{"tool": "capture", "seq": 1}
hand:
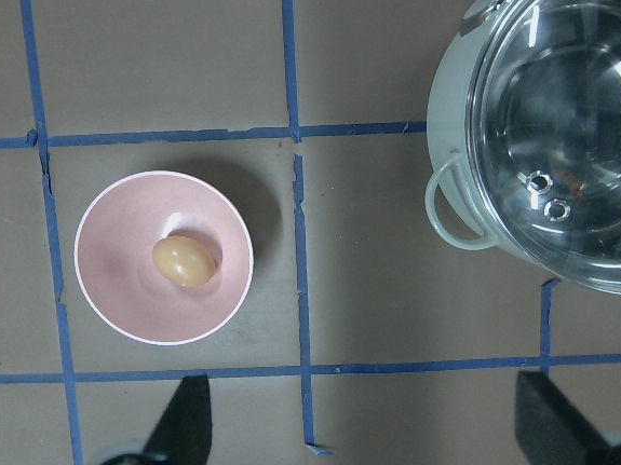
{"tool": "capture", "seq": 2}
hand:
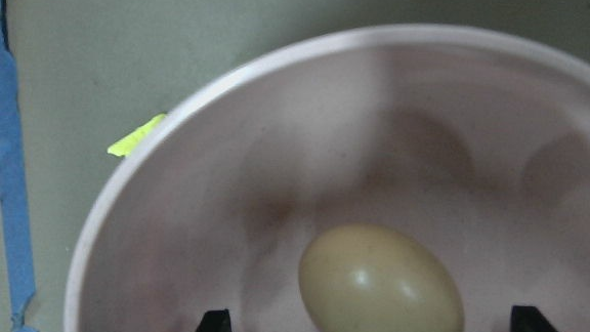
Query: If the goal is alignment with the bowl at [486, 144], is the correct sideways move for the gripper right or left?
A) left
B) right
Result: B
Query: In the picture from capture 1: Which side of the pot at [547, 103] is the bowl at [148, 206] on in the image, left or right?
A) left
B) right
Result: A
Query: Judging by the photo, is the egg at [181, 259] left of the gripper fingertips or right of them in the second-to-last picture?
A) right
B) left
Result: B
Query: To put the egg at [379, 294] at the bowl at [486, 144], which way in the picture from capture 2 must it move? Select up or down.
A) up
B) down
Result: A
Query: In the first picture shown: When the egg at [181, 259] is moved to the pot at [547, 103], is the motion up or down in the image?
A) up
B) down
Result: A
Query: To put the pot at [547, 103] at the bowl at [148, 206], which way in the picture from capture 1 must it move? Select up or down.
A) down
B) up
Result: A
